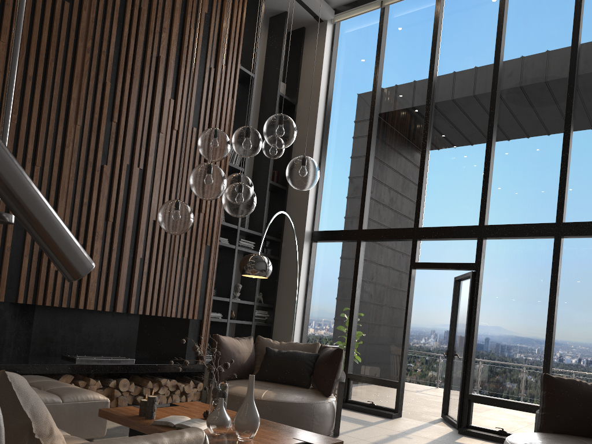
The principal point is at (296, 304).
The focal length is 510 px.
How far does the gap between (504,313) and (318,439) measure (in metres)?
3.67

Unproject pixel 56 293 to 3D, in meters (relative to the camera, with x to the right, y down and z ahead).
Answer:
(-2.35, -0.10, 4.96)

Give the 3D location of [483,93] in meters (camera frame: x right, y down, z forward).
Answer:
(2.37, -2.68, 6.42)

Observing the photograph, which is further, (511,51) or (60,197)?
(511,51)

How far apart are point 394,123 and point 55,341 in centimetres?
526

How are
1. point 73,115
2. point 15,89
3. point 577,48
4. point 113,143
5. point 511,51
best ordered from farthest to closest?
point 511,51, point 577,48, point 113,143, point 73,115, point 15,89

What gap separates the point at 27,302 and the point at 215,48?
12.8 ft

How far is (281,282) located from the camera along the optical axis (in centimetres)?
781

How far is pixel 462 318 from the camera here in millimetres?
6627

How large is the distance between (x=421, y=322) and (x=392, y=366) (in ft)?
60.6

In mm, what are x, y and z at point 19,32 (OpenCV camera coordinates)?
(-252, -247, 460)

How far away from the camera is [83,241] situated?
203 inches

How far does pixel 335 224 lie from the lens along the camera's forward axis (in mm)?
7628

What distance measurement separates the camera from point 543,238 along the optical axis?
5.83 metres

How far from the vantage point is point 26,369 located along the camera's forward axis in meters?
4.62

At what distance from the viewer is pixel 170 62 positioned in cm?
582

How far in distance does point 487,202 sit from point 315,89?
3285mm

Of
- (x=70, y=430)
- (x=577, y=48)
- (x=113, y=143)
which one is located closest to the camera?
(x=70, y=430)

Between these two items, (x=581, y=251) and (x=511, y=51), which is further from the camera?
(x=511, y=51)

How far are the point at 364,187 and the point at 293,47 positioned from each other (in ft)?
9.02

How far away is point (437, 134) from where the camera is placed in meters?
6.75

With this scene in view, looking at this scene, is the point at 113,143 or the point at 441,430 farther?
the point at 441,430

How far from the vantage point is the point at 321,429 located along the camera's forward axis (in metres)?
4.86
